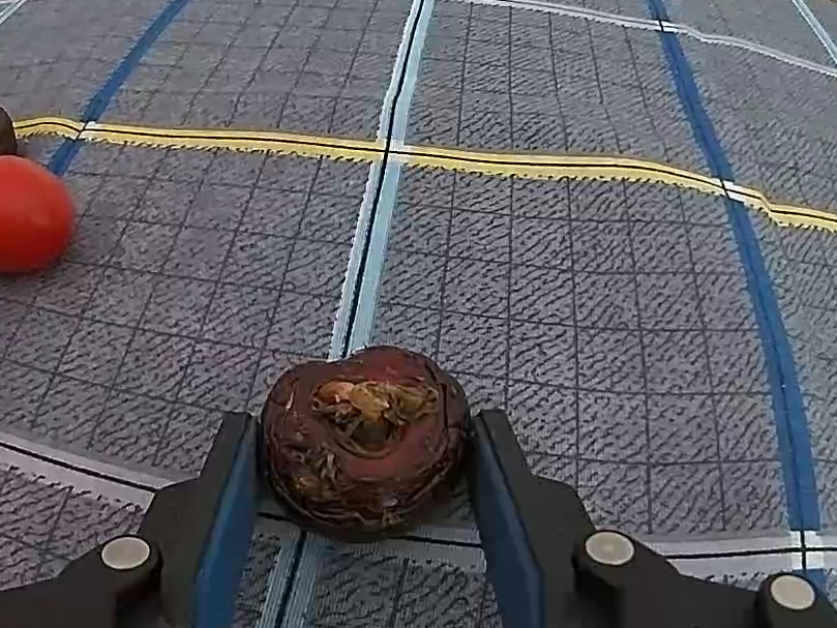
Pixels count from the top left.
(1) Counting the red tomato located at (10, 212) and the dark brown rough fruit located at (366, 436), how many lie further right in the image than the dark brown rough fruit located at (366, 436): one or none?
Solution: none
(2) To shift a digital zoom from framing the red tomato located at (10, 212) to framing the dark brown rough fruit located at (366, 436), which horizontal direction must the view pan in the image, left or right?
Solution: right
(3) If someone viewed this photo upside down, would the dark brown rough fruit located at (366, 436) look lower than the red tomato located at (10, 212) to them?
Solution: no
